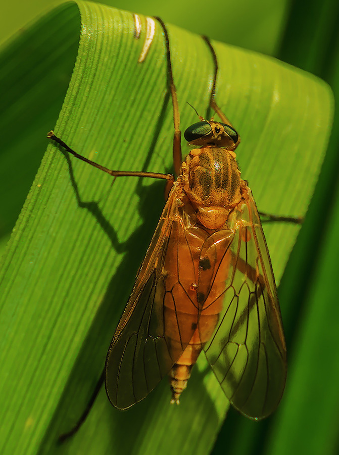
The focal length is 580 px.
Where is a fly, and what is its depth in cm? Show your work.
Position in the image: (202, 282)
Endpoints: (178, 401), (205, 40)
Size in pixels = √((205 − 178)² + (401 − 40)²) = 362 px
Actual size ≈ 1.5 cm
Depth = focal length × actual size / size in pixels = 580 × 1.5 / 362 = 2.4 cm
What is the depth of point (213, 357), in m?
0.024
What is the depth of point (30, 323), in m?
0.023
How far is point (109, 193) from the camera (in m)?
0.024
